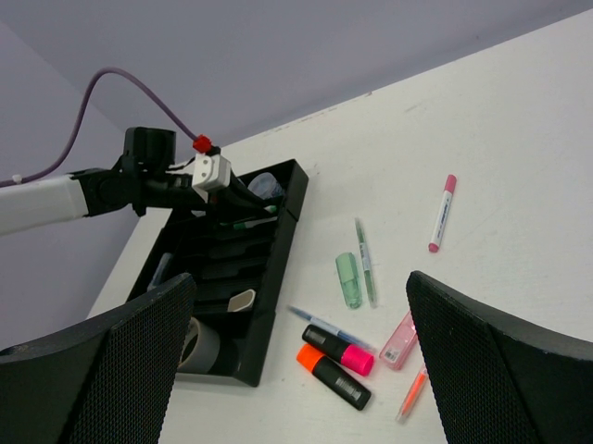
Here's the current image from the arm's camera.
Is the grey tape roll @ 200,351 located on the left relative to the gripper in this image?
yes
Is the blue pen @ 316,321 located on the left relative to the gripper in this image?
no
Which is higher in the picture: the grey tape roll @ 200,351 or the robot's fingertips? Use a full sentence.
The robot's fingertips are higher in the picture.
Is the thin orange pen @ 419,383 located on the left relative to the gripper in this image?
no
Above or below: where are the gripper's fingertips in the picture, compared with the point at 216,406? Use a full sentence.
The gripper's fingertips appear above the point at 216,406 in the picture.
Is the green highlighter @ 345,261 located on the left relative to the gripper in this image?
no
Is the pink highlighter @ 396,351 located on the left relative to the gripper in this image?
no
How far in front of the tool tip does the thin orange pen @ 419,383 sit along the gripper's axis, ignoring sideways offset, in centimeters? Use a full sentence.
The approach-axis offset between the TCP and the thin orange pen @ 419,383 is 3.5 cm.
